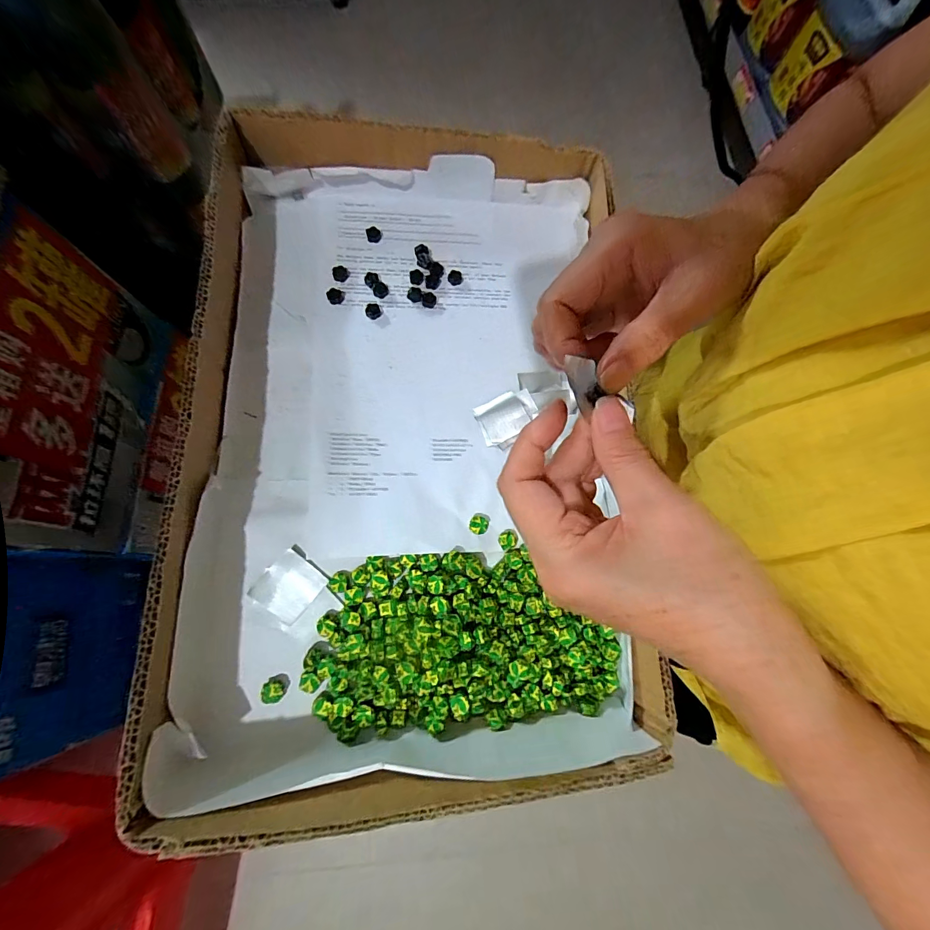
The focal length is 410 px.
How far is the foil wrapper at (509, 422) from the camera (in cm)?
31.4
